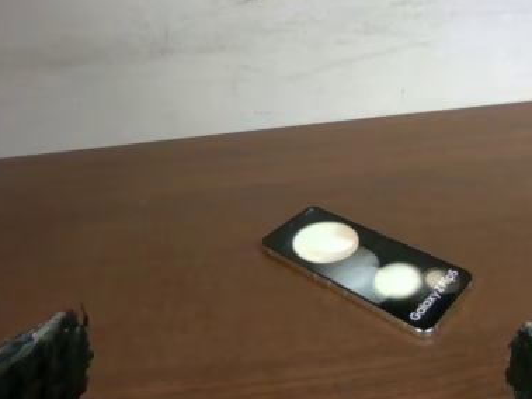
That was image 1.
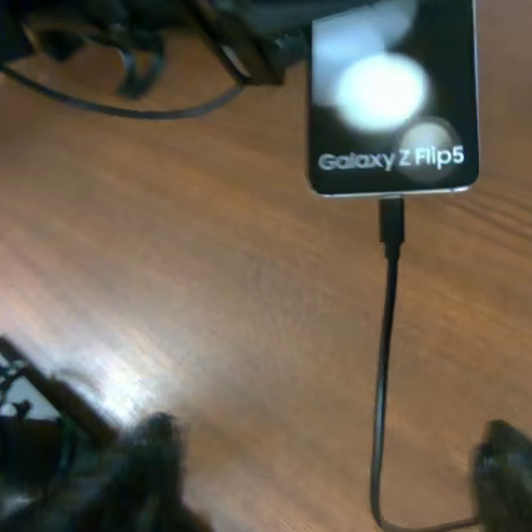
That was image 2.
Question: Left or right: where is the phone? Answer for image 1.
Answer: right

